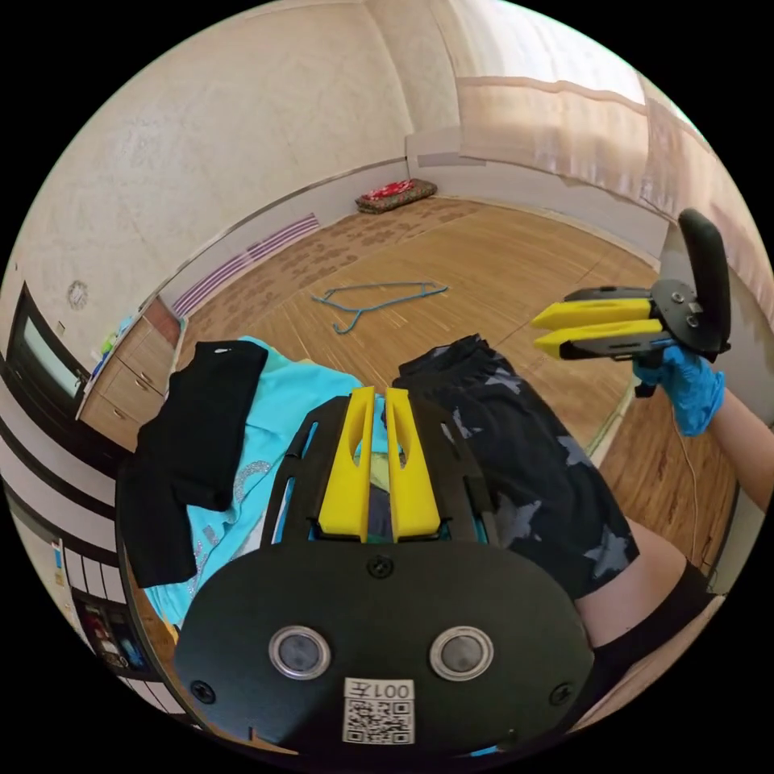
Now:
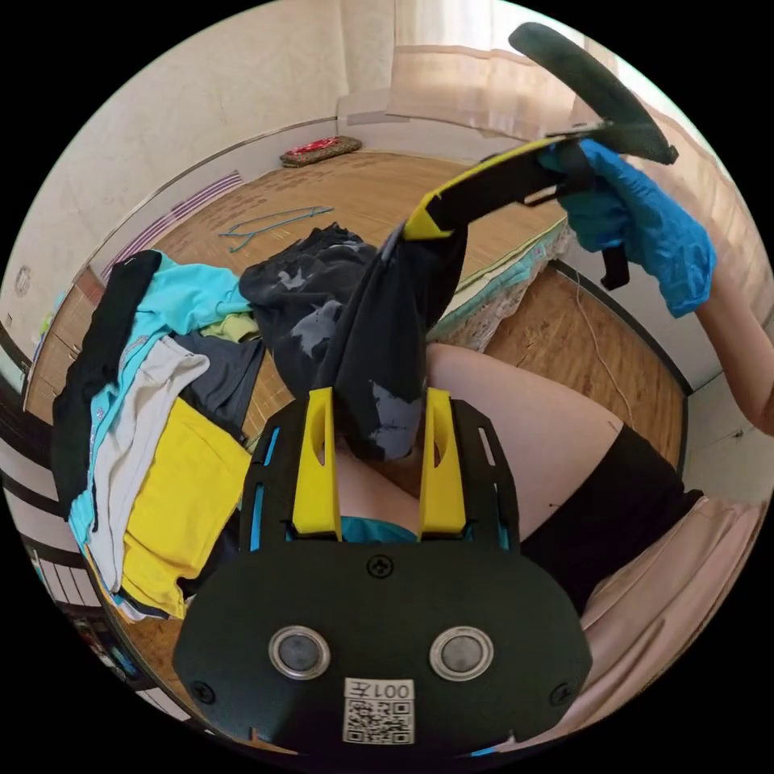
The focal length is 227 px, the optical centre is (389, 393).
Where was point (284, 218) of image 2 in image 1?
[391, 293]
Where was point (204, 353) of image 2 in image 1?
hidden
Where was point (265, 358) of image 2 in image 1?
hidden
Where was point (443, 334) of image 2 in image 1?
hidden
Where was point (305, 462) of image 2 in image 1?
moved
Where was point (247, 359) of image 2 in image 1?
hidden
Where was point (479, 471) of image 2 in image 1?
on the gripper
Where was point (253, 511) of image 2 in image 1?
on the gripper
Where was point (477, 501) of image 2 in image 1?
on the gripper
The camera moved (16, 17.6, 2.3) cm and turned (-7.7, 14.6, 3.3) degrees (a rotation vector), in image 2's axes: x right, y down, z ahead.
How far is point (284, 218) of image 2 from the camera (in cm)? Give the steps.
Same point in image 1: (391, 293)
Lens distortion: too large to triangulate
Depth by eye ~ 53.3 cm
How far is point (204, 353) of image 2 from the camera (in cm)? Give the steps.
Same point in image 1: hidden, so can't triangulate
Depth by eye ~ 28.1 cm
